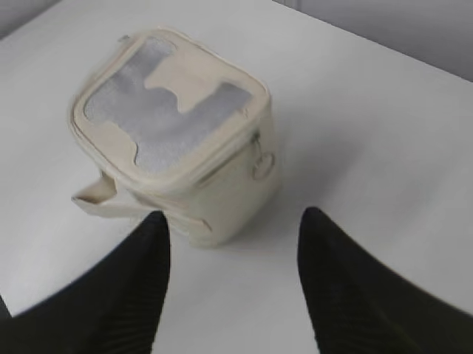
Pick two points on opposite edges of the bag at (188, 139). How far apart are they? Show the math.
Actual span ~ 20.4 cm
Edges: (72, 104), (278, 167)
Span in pixels = sqrt((278 - 72)**2 + (167 - 104)**2) = 215 px
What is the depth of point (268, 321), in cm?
31.9
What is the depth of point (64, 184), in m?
0.463
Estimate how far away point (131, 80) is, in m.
0.339
